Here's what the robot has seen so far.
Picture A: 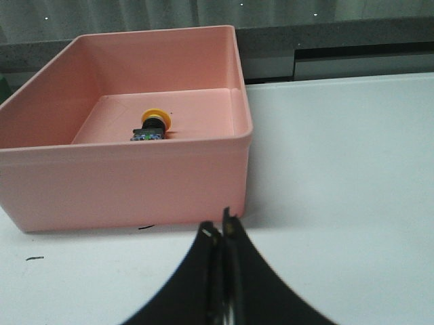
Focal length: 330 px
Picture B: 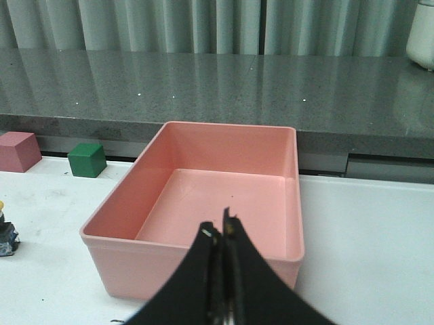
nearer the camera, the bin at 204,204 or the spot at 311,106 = The bin at 204,204
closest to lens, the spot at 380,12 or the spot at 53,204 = The spot at 53,204
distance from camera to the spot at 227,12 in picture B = 44.5 inches
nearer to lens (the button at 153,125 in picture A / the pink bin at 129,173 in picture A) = The pink bin
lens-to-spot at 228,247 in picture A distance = 3.7 inches
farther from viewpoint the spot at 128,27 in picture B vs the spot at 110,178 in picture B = The spot at 128,27 in picture B
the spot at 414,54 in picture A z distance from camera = 21.8 inches
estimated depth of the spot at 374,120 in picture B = 25.1 inches
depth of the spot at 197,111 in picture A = 19.7 inches
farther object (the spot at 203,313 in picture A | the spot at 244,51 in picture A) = The spot at 244,51 in picture A
